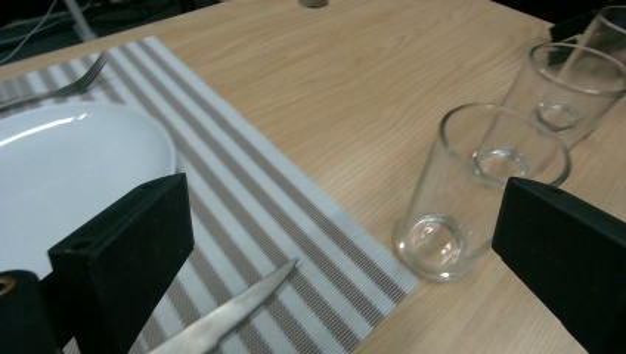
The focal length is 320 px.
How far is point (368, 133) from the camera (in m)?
0.33
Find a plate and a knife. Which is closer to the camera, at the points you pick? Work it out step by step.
Plate: pixel (83, 151), depth ≈ 29.0 cm
Knife: pixel (198, 338), depth ≈ 19.6 cm
Compare the depths: 19.6 < 29.0
Answer: knife
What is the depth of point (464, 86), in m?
0.38
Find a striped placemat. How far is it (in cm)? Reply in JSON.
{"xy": [267, 220], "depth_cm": 25.6}
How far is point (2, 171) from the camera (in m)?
0.27
